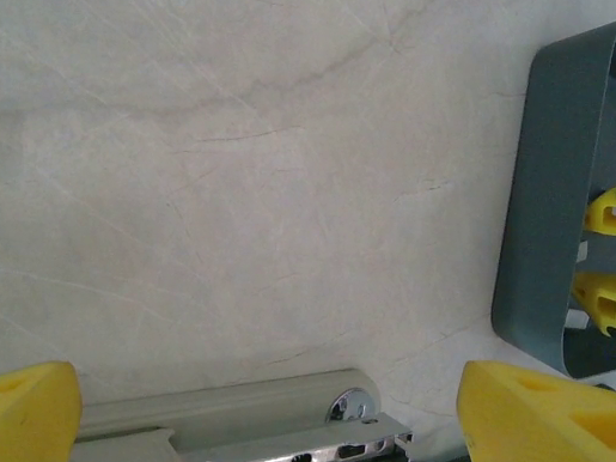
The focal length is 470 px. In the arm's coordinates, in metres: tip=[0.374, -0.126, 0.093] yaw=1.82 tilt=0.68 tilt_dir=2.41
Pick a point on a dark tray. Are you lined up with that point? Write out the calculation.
Dark tray: pixel (586, 140)
Where the gripper would land, going straight down: (143, 299)
Gap right in the image ≈ 0.202 m
Gap up in the image ≈ 0.053 m
Image right, in the arm's axes = (cos(yaw), sin(yaw)) = (cos(1.82), sin(1.82)) = (-0.247, 0.969)
Image up, in the arm's axes = (-sin(yaw), cos(yaw)) = (-0.969, -0.247)
Move = gap right × image right + gap up × image up = 0.202 × (-0.247, 0.969) + 0.053 × (-0.969, -0.247) = (-0.101, 0.183) m
Target = tip + move = (0.374, -0.126) + (-0.101, 0.183) = (0.273, 0.057) m
Distance to move = √((-0.101)² + 0.183²) = 0.209 m
Lined up (within 0.02 m)? 0.209 ≥ 0.02, so no
